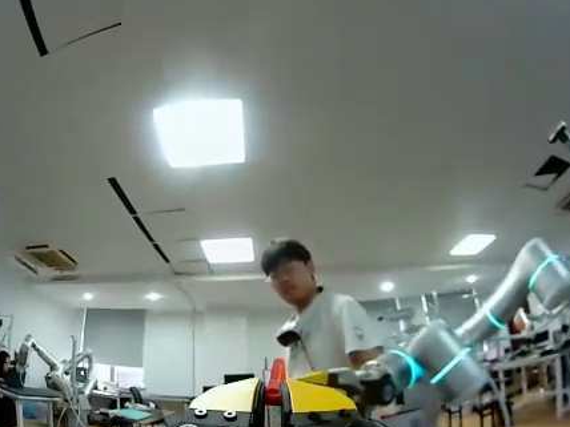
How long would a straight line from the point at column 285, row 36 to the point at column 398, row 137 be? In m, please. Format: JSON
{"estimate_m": 1.19}
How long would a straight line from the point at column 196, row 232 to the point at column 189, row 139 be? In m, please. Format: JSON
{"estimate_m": 1.37}
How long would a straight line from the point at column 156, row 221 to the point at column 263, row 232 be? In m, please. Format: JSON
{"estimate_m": 1.15}
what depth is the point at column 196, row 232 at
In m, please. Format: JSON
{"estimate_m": 2.96}
